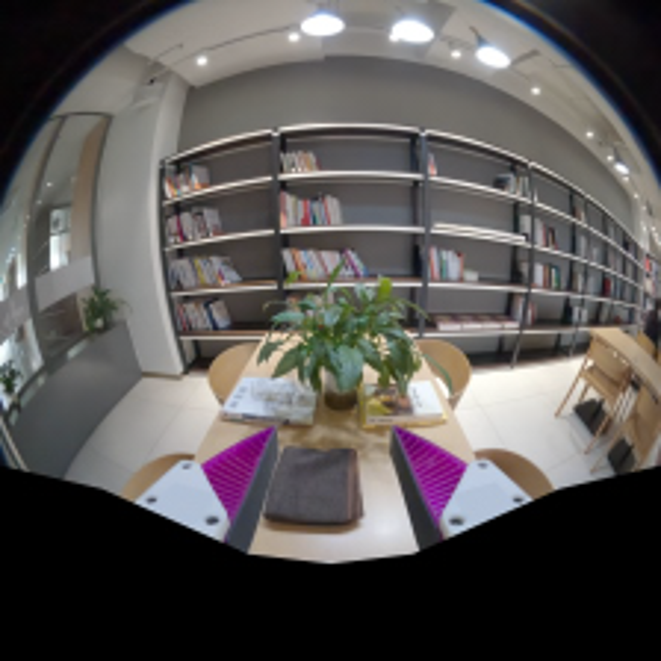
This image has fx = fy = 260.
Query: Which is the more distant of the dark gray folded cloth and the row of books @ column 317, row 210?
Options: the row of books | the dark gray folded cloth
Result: the row of books
